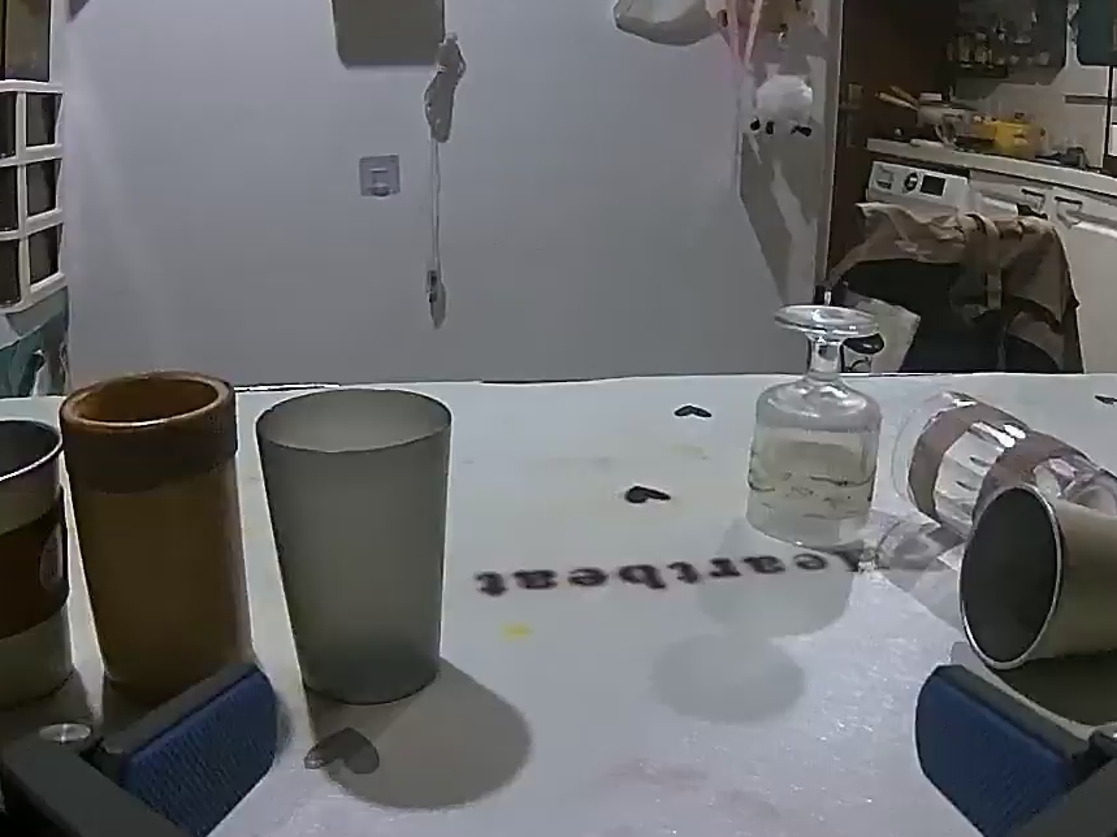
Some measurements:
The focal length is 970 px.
Q1. If the brown-sleeved cup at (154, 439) were exchanged with the frosted grey tumbler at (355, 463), would the brown-sleeved cup have to travel leftward in the camera's view?
A1. No.

Q2. When the wrist drifts right in the image from above the brown-sleeved cup, is it going away from or toward the frosted grey tumbler?
A2. Toward.

